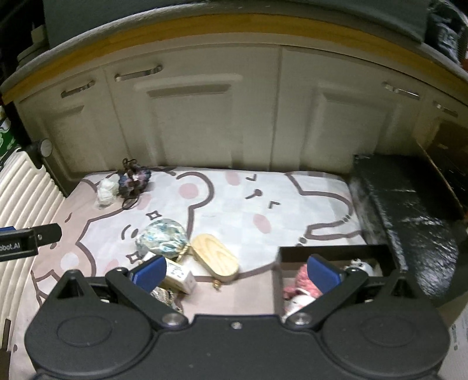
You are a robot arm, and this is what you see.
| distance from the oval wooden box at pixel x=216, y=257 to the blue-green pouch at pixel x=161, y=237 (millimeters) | 102 |
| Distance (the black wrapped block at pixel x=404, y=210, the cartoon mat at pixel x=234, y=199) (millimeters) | 346 |
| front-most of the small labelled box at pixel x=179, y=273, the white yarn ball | small labelled box |
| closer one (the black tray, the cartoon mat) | black tray |
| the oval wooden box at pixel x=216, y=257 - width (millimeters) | 49 |
